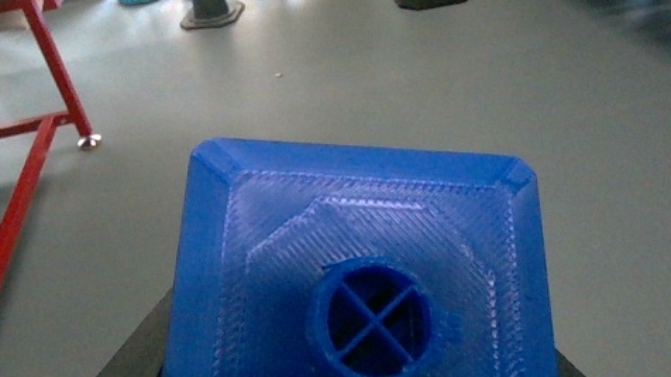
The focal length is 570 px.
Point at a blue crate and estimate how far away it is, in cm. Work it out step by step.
Position in the image: (362, 324)
Opposite edges: (172, 309), (549, 309)
Apparent span = 549 - 172 = 377 px
Physical span ≈ 4.4 cm
Distance from the camera = focal length · physical span / apparent span = 570 · 4.4 / 377 = 6.7 cm
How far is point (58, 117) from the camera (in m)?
1.987
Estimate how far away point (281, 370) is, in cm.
6.3
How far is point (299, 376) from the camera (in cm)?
6.3
